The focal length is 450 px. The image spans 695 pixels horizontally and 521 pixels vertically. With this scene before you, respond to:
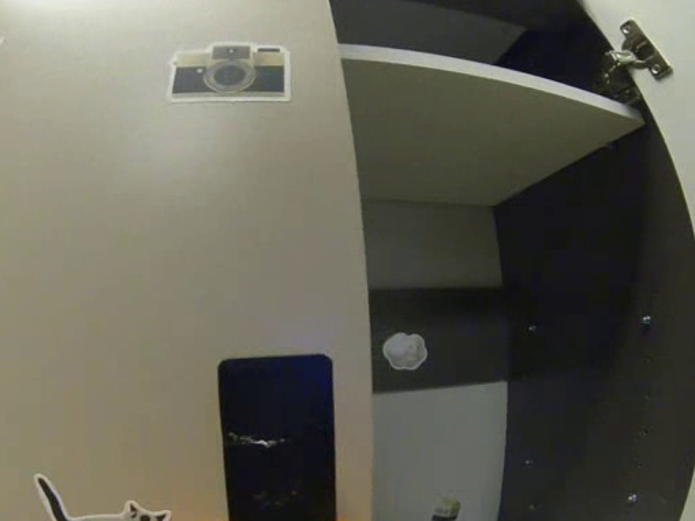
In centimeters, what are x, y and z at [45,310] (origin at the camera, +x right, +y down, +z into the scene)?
(-10.6, 1.6, 12.7)

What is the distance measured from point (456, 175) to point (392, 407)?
279mm

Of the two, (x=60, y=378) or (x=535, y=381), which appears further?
(x=535, y=381)

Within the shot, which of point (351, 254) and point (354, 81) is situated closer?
point (351, 254)

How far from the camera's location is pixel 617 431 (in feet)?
0.95

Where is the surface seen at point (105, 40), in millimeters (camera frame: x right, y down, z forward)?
(-105, -125, 159)

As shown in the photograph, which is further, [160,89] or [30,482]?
[160,89]

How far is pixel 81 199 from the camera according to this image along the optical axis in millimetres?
140

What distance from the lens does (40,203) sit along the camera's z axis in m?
0.14

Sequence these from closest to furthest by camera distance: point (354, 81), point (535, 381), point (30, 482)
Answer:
point (30, 482) → point (354, 81) → point (535, 381)

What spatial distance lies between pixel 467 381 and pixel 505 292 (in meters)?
0.12

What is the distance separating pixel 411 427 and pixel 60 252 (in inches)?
16.29

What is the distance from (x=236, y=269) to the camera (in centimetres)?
14.7

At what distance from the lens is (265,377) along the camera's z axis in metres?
0.10

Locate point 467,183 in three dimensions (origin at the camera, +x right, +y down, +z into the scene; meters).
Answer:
(0.124, -0.092, 0.433)

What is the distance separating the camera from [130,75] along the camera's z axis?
0.515 ft

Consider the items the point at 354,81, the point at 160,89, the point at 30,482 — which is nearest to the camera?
the point at 30,482

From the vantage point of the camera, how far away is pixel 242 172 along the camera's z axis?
0.16 metres

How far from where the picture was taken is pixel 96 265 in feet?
0.45

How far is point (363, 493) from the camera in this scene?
0.14 m

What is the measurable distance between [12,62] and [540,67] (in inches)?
17.03

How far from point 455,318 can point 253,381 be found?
0.40 meters

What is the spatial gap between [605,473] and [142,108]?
0.43m
